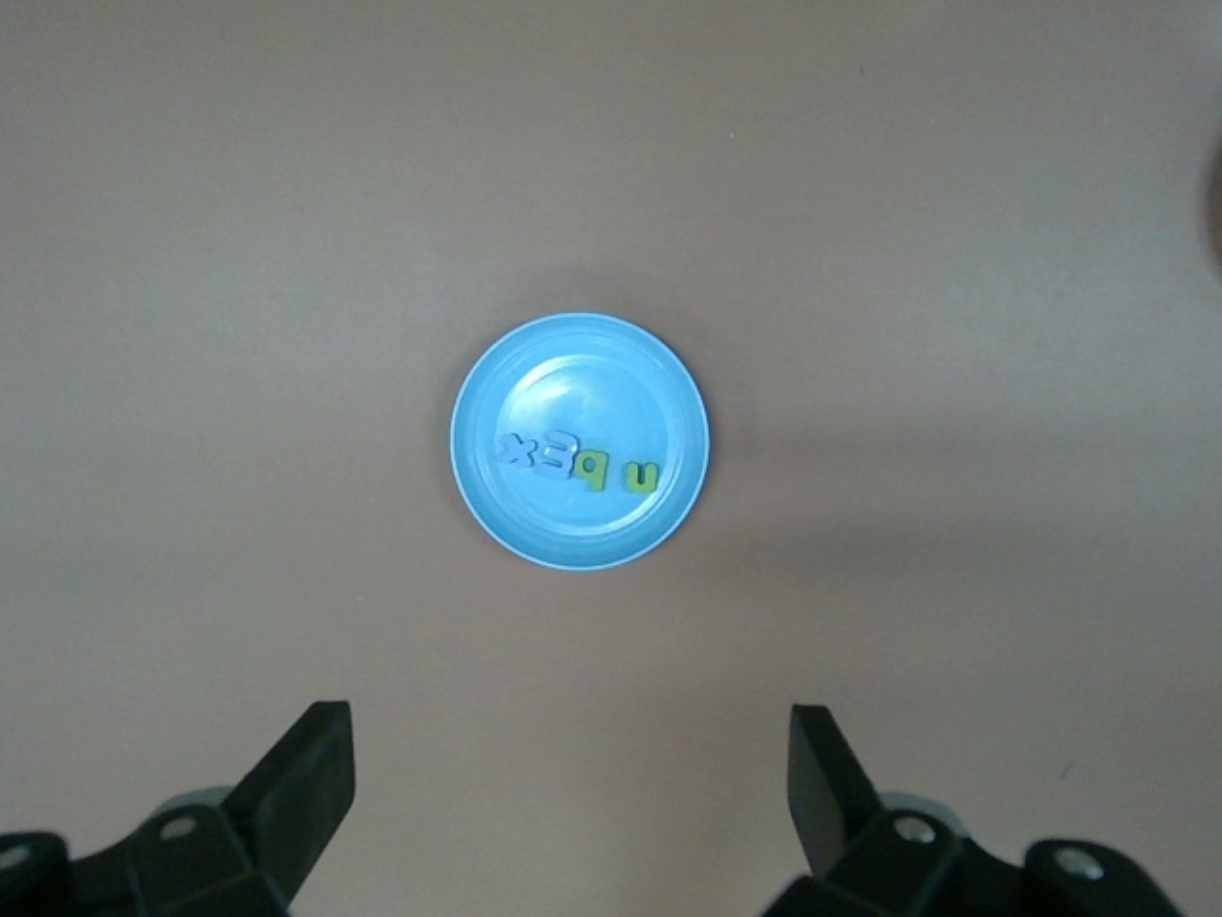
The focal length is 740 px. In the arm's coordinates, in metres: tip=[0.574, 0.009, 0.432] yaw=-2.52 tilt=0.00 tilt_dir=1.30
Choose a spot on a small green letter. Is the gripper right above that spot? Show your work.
Small green letter: pixel (592, 463)
Spot straight below the gripper: (606, 495)
Offset right in the image: about -0.010 m
Offset up in the image: about 0.027 m
Image right, in the arm's axes = (cos(yaw), sin(yaw)) = (cos(-2.52), sin(-2.52)) = (-0.813, -0.582)
Image up, in the arm's axes = (-sin(yaw), cos(yaw)) = (0.582, -0.813)
Move = offset right * image right + offset up * image up = -0.010 * (-0.813, -0.582) + 0.027 * (0.582, -0.813) = (0.024, -0.016) m
Target = tip + move = (0.574, 0.009) + (0.024, -0.016) = (0.598, -0.007) m
Length of the move = sqrt(0.024^2 + (-0.016)^2) = 0.029 m
Lined up (within 0.02 m)? 0.029 >= 0.02, so no
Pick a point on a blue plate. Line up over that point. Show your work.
Blue plate: pixel (579, 428)
Spot straight below the gripper: (606, 495)
Offset right in the image: about -0.021 m
Offset up in the image: about 0.055 m
Image right, in the arm's axes = (cos(yaw), sin(yaw)) = (cos(-2.52), sin(-2.52)) = (-0.813, -0.582)
Image up, in the arm's axes = (-sin(yaw), cos(yaw)) = (0.582, -0.813)
Move = offset right * image right + offset up * image up = -0.021 * (-0.813, -0.582) + 0.055 * (0.582, -0.813) = (0.049, -0.032) m
Target = tip + move = (0.574, 0.009) + (0.049, -0.032) = (0.623, -0.023) m
Length of the move = sqrt(0.049^2 + (-0.032)^2) = 0.059 m
Lined up before moving (within 0.02 m)? 0.059 >= 0.02, so no
